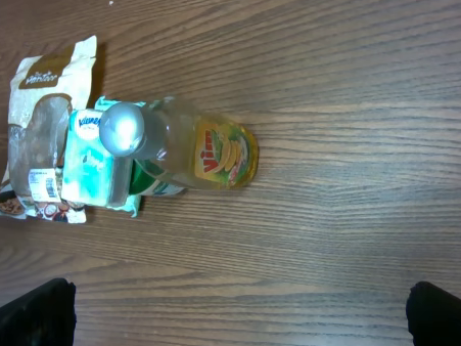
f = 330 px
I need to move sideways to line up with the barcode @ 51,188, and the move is 23.1 cm left.
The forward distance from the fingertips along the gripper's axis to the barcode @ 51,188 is 26.7 cm.
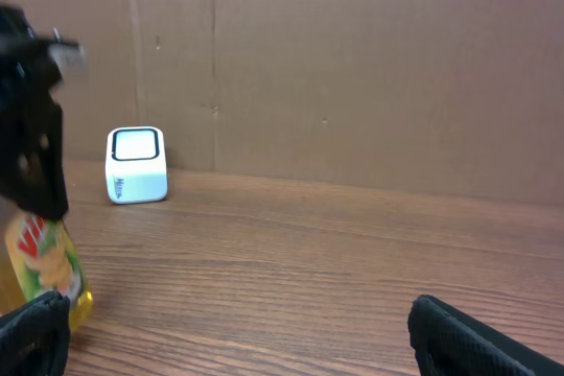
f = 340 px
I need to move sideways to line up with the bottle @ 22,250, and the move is 14.4 cm left.
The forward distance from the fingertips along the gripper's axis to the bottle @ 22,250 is 10.6 cm.
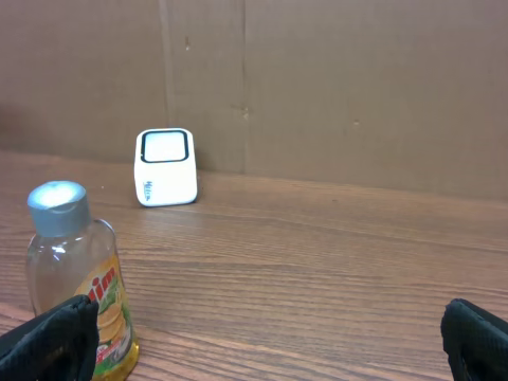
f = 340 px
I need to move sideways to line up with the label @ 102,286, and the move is 11.9 cm left.
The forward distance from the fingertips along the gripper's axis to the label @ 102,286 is 10.9 cm.
